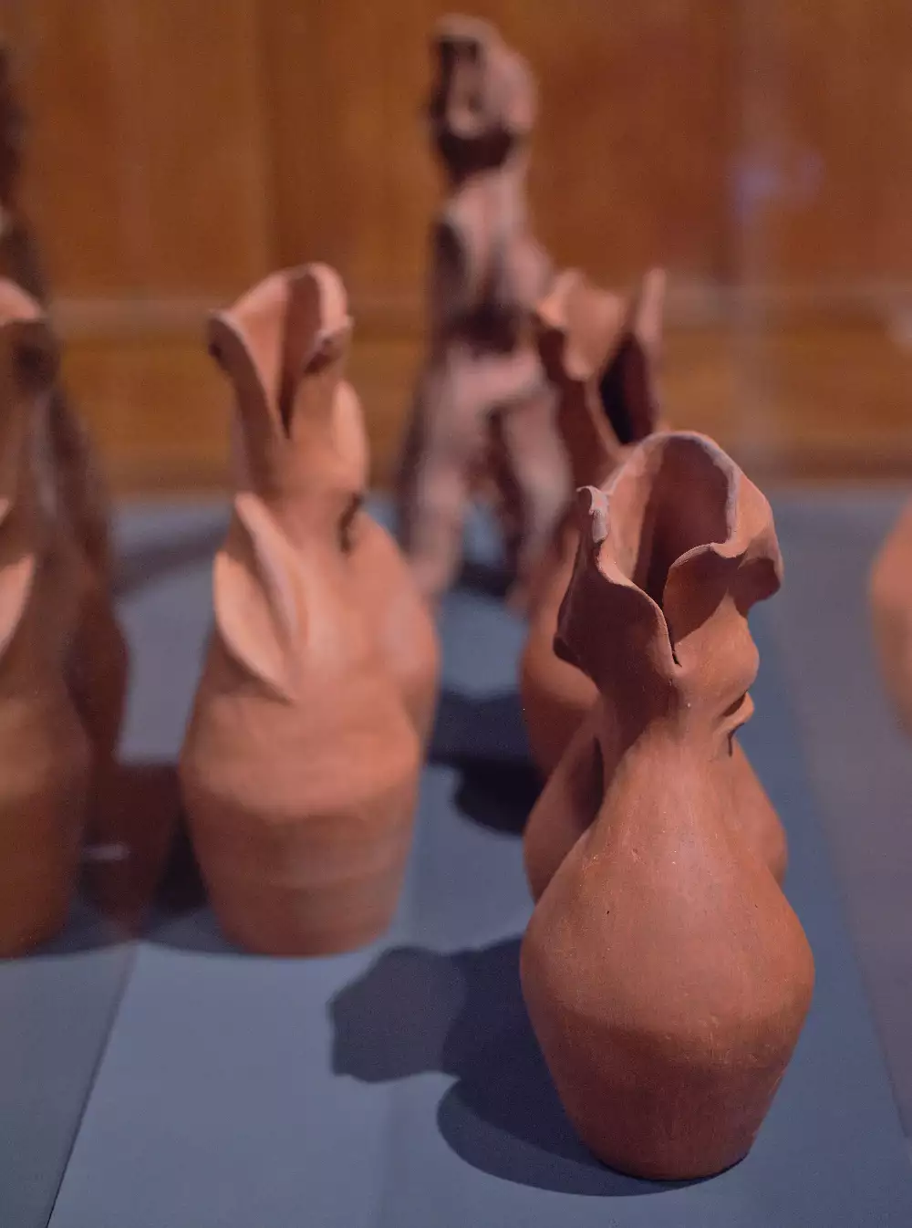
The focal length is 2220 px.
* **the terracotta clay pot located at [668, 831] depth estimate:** 13.0 inches
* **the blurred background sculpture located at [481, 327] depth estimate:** 21.8 inches
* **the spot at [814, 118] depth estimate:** 26.6 inches
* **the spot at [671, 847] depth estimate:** 12.9 inches
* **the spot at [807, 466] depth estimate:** 27.5 inches
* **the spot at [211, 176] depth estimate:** 25.0 inches
